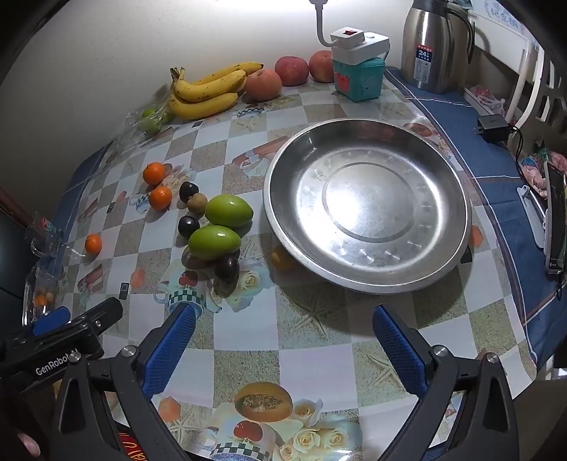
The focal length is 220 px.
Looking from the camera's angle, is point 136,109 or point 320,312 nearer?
point 320,312

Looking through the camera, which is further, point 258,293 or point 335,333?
point 258,293

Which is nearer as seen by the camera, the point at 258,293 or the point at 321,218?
the point at 258,293

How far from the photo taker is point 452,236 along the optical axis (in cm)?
17.5

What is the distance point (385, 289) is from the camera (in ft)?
0.519

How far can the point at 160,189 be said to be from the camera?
0.266 meters

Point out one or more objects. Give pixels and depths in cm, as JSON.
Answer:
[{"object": "steel tray", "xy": [458, 198], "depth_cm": 18.4}]

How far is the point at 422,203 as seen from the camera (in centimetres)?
21.6

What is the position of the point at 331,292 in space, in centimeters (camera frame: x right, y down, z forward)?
(4.6, 4.6, 19.8)

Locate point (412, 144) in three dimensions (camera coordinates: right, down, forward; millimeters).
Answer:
(173, -132, 229)

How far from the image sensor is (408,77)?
0.331 metres

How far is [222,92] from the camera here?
345 mm

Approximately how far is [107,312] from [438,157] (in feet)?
1.213

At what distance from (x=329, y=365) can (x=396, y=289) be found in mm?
87

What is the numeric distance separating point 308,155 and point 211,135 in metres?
0.191

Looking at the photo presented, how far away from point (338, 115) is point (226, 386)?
0.397 meters

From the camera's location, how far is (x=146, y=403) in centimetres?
4.0

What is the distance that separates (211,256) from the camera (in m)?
0.214
